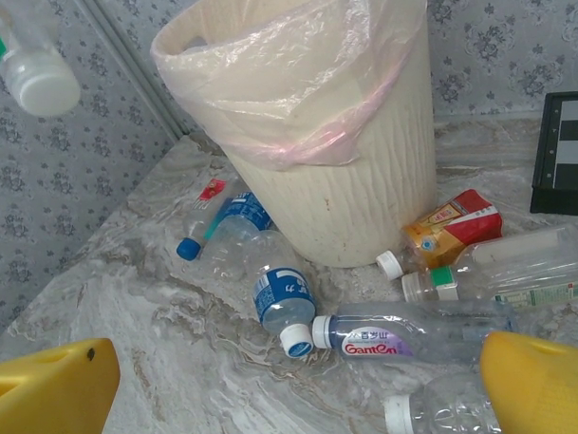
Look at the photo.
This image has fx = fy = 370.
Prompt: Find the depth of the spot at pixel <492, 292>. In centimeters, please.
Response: Around 33.1 centimeters.

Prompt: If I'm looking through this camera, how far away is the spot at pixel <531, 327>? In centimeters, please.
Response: Around 33.8 centimeters.

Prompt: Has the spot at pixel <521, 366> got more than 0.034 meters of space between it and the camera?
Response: Yes.

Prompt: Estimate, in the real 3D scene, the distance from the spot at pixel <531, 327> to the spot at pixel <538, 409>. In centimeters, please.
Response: Around 32.4 centimeters.

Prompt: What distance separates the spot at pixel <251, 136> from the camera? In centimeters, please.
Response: Around 31.3 centimeters.

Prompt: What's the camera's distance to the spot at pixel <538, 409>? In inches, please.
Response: Around 2.9 inches.

